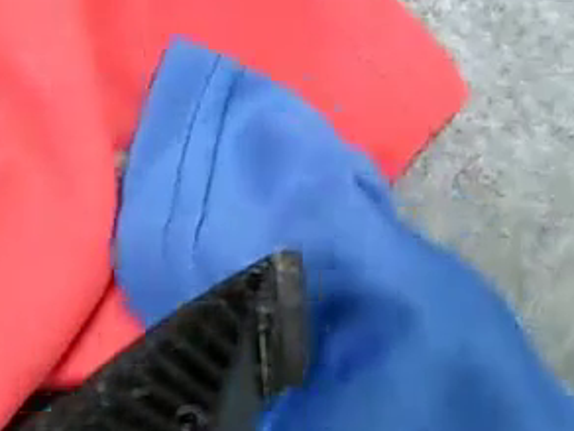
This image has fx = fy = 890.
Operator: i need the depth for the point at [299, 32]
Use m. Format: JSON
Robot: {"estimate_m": 0.24}
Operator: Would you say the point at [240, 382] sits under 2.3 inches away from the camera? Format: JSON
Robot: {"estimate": false}
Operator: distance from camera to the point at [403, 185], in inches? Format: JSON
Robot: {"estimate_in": 10}
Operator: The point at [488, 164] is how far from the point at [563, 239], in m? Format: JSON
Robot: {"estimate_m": 0.03}
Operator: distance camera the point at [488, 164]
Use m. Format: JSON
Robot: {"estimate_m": 0.26}
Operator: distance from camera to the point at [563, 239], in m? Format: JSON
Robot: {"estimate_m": 0.26}
